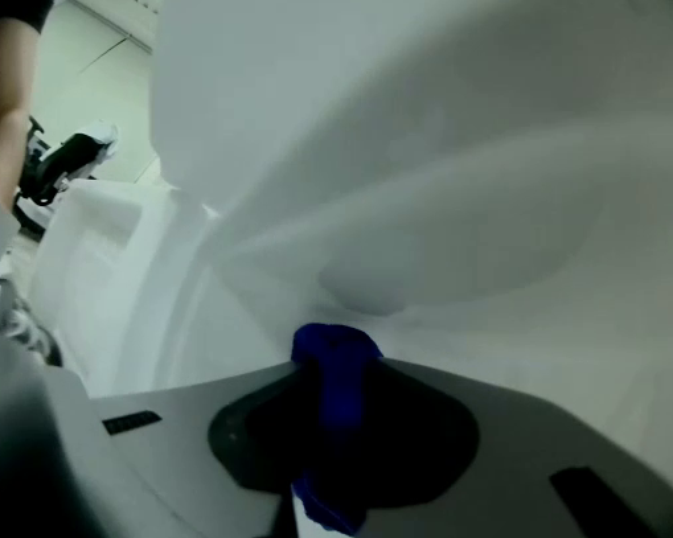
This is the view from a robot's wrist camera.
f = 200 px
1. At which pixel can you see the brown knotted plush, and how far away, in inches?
brown knotted plush not visible
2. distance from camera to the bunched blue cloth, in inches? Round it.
4 inches
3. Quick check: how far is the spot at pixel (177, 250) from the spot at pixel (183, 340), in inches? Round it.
2 inches
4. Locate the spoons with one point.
not visible
